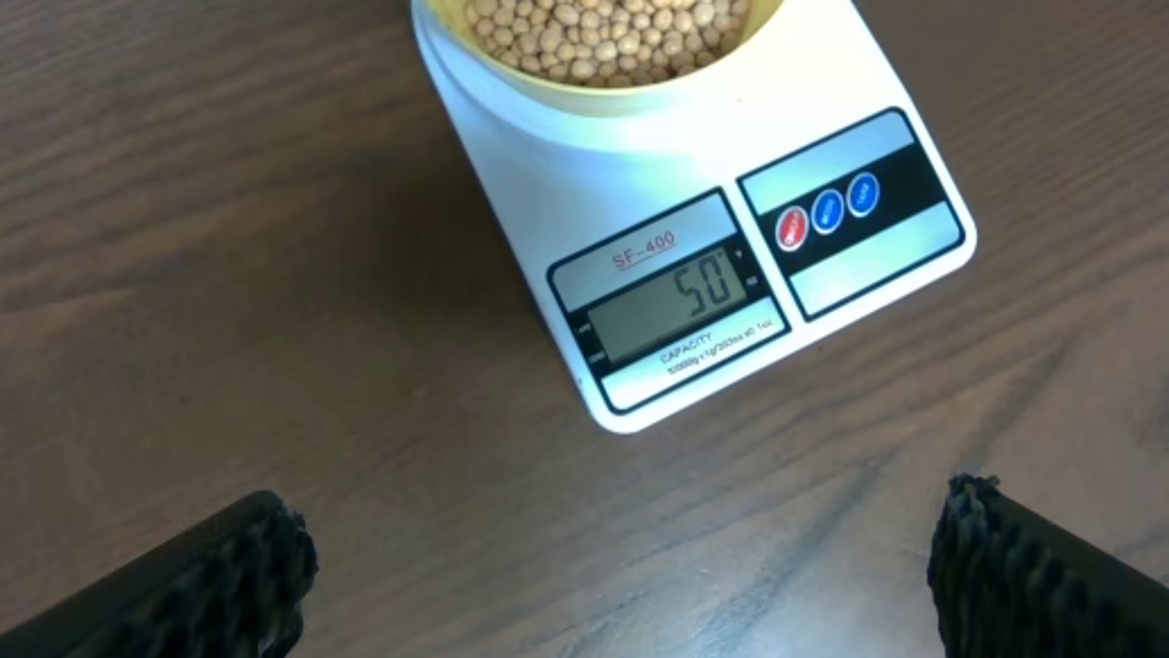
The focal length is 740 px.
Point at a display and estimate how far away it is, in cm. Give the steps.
Location: (693, 290)
Endpoints: (600, 337), (733, 273)
Apparent span = √((733 - 600)² + (337 - 273)²) = 148 px
Actual span ≈ 5.0 cm
Distance = focal length × actual span / apparent span = 740 × 5.0 / 148 = 25.0 cm
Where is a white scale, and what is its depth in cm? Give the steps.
Location: (717, 240)
Endpoints: (503, 225), (874, 40)
Apparent span = √((874 - 503)² + (225 - 40)²) = 415 px
Actual span ≈ 15.0 cm
Distance = focal length × actual span / apparent span = 740 × 15.0 / 415 = 26.7 cm
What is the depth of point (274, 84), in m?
0.280
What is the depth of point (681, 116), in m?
0.239
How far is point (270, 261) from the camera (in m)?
0.265
